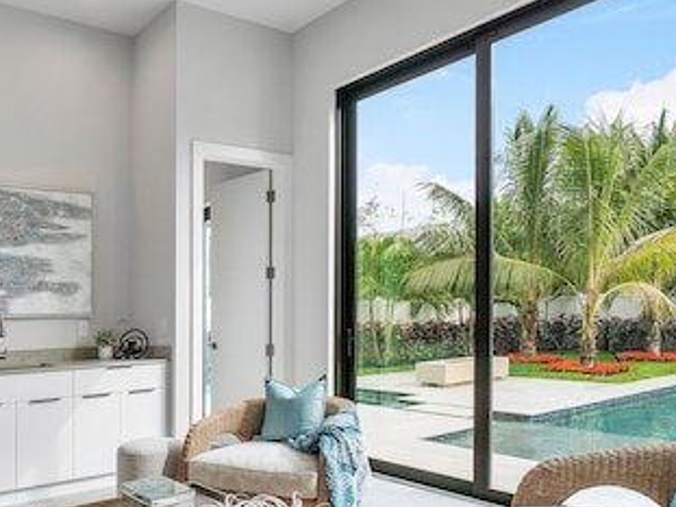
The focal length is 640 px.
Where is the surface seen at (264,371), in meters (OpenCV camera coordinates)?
(-0.57, 0.90, 4.81)

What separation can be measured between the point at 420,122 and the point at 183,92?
157 centimetres

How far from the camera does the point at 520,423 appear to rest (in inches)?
146

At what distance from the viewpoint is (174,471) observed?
2.96 meters

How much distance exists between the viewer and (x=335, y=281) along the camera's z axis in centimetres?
463

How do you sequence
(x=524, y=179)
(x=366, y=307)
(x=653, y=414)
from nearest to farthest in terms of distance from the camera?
(x=653, y=414), (x=524, y=179), (x=366, y=307)

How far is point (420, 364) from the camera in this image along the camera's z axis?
418cm

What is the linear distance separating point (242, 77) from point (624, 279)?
283 centimetres

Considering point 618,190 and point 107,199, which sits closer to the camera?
point 618,190

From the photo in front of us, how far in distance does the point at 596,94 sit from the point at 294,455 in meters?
2.33

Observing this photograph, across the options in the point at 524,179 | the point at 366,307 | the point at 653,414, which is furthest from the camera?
the point at 366,307

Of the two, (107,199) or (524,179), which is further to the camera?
(107,199)

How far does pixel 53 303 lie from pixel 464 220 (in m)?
2.73

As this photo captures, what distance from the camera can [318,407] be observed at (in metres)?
3.29

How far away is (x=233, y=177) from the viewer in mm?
5279

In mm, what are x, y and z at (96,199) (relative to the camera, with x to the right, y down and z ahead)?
(-1766, -400, 4523)

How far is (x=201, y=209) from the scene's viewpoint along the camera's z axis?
4391 millimetres

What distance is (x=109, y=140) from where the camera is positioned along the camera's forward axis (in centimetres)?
465

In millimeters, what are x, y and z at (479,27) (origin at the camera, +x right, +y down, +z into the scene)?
(752, -1252, 3984)

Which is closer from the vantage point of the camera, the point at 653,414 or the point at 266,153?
the point at 653,414

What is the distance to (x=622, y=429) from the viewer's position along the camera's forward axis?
3.32m

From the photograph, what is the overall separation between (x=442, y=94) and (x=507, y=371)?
1.74 metres

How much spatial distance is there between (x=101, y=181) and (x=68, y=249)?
0.58 m
